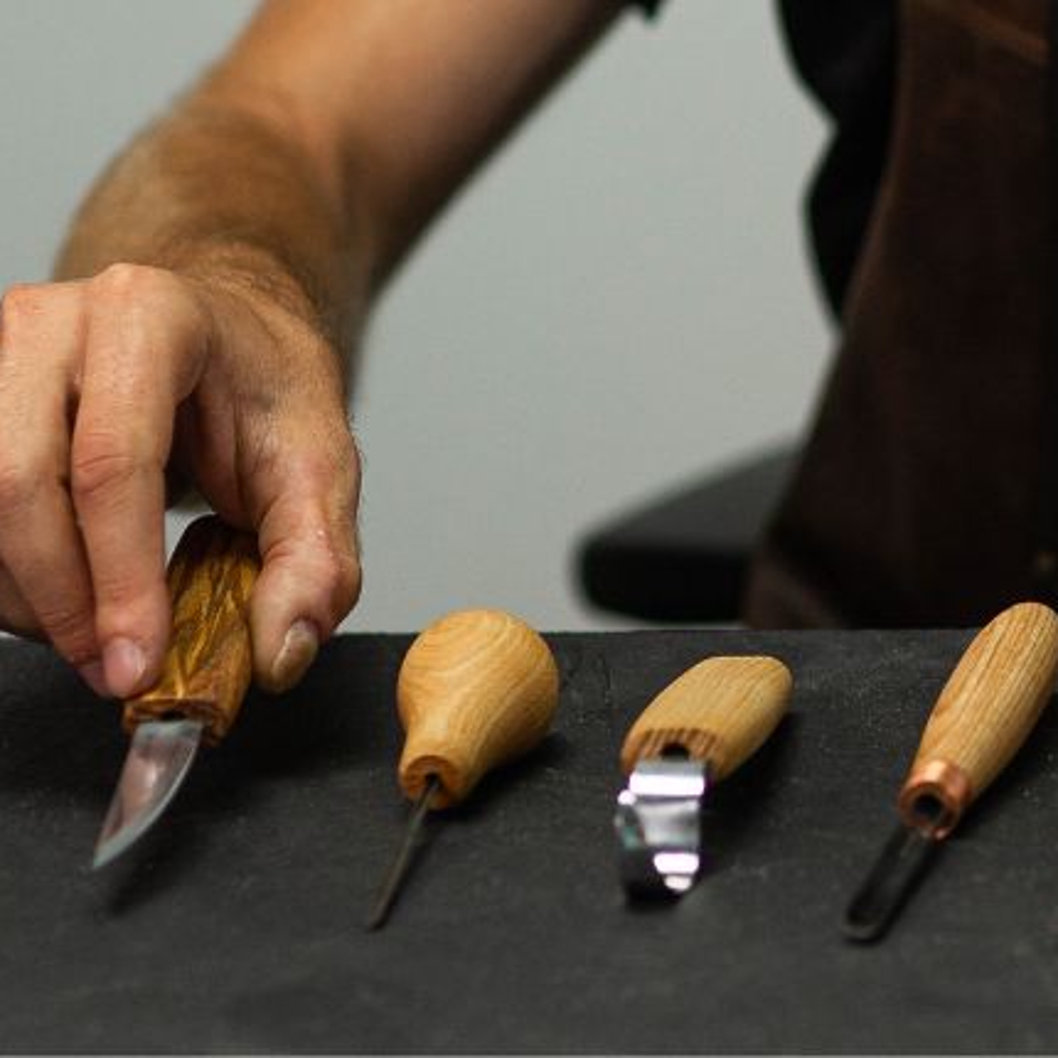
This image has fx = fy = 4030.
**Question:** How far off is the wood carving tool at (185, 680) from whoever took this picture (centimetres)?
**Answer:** 107.9 cm.

